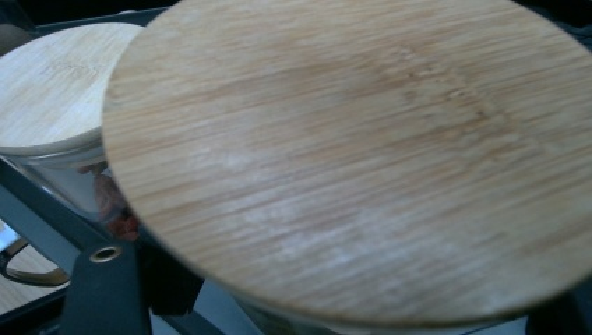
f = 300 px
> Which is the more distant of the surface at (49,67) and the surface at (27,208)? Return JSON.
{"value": "surface at (27,208)"}
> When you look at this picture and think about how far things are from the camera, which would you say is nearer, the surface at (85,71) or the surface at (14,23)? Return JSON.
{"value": "surface at (85,71)"}
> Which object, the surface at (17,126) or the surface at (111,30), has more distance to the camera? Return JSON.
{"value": "surface at (111,30)"}
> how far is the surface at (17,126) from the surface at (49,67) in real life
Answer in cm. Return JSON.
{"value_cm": 2.9}
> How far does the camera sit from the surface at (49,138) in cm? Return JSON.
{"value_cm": 8.6}
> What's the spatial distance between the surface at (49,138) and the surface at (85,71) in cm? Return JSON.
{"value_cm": 3.1}
